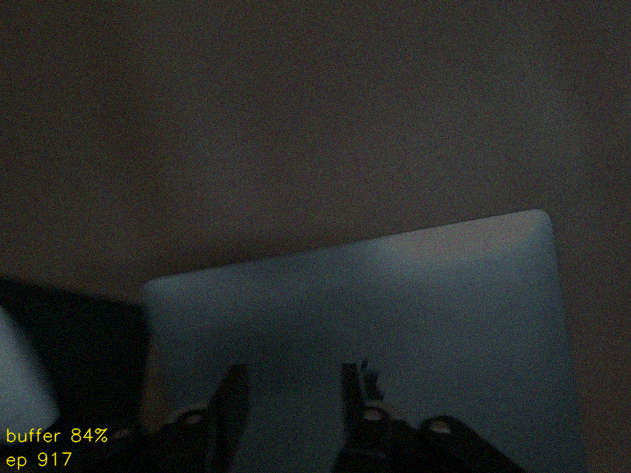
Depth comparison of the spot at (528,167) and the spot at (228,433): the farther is the spot at (528,167).
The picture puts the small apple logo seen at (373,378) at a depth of 0.283 m.
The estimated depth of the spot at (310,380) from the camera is 0.289 m.
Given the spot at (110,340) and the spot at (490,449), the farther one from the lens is the spot at (110,340).
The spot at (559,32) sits 0.257 m from the camera.
